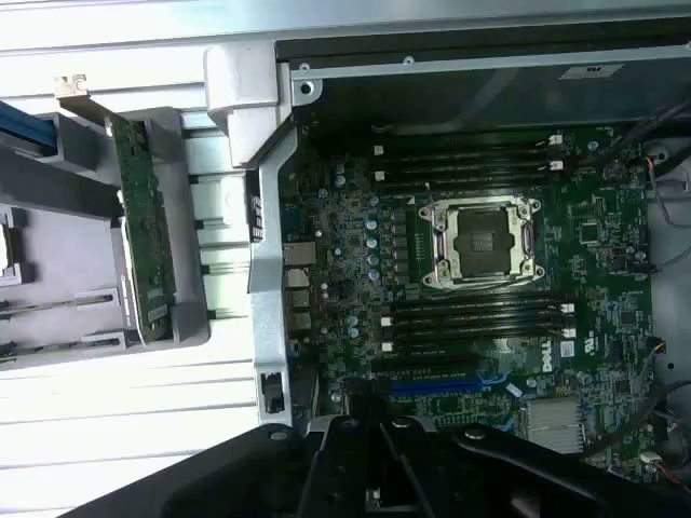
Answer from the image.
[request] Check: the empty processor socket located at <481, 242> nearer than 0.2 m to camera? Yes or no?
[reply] no
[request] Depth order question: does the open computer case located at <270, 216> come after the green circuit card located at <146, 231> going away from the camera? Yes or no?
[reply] no
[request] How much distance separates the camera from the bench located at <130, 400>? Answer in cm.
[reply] 37.1 cm
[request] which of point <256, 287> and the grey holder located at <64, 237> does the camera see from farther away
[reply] the grey holder located at <64, 237>
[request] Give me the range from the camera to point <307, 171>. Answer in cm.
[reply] 35.2 cm
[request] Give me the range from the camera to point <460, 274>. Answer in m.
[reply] 0.350 m
